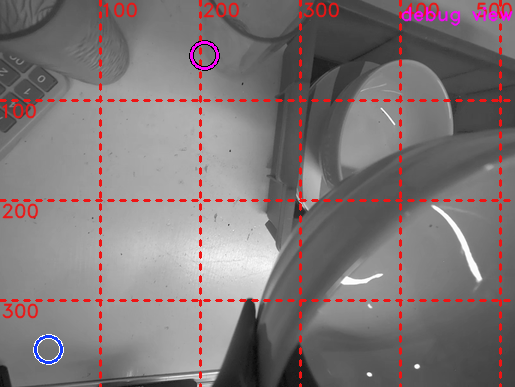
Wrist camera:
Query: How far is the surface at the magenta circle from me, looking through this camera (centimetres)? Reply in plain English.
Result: Looks like 25.7 centimetres.
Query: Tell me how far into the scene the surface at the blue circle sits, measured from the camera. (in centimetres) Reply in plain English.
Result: 28.2 centimetres or so.
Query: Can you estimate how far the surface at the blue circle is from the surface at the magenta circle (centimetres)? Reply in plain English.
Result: They're about 39.1 centimetres apart.
